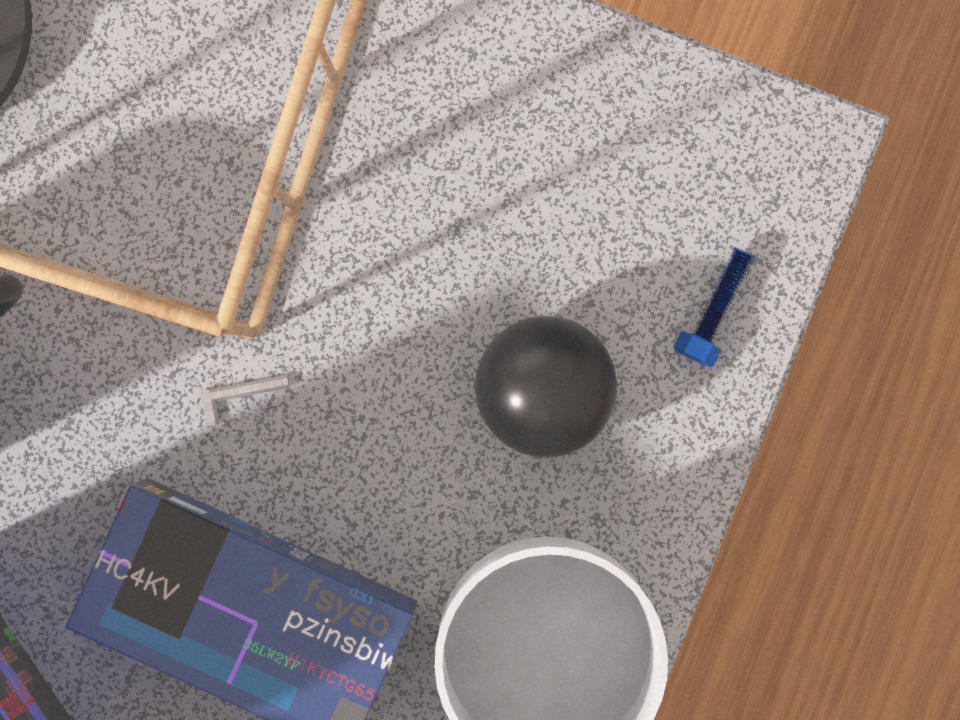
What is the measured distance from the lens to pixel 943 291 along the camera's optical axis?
7.689ft

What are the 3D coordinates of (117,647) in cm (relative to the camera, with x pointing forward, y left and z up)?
(140.7, 13.9, -11.0)

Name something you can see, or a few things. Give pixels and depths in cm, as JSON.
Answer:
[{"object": "ball", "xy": [546, 386], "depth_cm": 143.0}, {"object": "hex key", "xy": [237, 393], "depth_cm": 148.2}]

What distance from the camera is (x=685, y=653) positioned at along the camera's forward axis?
92.27 inches

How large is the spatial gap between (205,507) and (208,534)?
59 mm

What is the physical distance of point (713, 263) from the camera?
148.7 cm

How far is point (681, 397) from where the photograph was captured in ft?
4.877

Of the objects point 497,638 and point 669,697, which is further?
point 669,697

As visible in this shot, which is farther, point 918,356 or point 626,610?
point 918,356

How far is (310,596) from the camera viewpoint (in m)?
1.407

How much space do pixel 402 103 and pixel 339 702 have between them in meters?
0.250

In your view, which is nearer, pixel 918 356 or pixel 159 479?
pixel 159 479

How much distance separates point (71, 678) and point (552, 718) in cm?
19.6

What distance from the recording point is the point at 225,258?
4.877 ft

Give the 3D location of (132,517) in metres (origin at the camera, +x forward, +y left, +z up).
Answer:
(1.407, 0.133, -0.060)

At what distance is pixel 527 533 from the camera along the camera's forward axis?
1.487 m

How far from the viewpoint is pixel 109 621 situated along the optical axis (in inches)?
55.41

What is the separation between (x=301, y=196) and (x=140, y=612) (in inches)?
7.39
